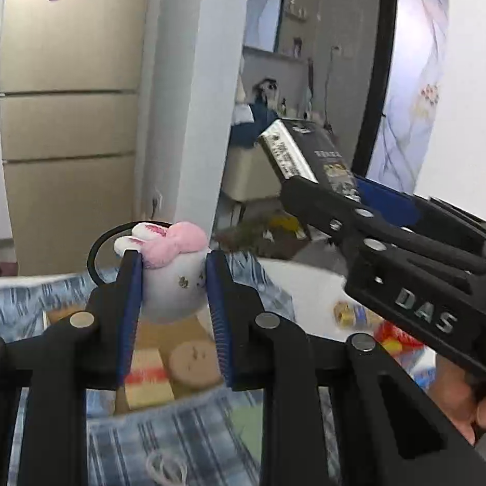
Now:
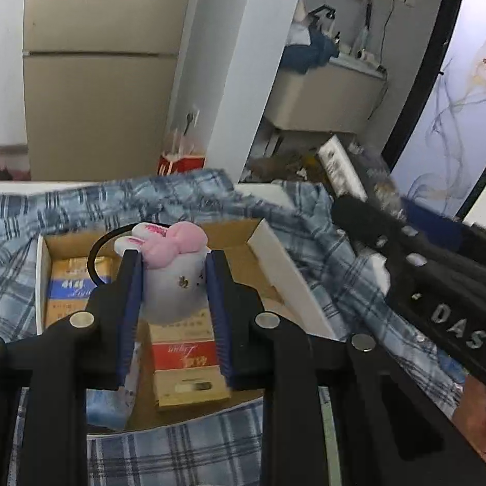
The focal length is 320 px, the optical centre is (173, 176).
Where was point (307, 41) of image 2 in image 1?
[250, 118]
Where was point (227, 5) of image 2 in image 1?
[175, 97]
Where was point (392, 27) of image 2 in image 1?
[333, 82]
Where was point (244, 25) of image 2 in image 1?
[191, 115]
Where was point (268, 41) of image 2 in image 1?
[215, 125]
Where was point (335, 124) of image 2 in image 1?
hidden
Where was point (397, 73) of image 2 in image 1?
[342, 125]
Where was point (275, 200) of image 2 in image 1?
hidden
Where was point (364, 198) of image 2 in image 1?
moved
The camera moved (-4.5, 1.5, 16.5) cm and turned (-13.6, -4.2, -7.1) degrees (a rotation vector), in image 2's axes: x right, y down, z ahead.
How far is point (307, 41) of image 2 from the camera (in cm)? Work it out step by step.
Match in image 1: (250, 118)
Lens distortion: too large to triangulate
Estimated depth ≈ 121.9 cm
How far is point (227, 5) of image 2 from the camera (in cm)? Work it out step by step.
Match in image 1: (175, 97)
Lens distortion: too large to triangulate
Estimated depth ≈ 118.2 cm
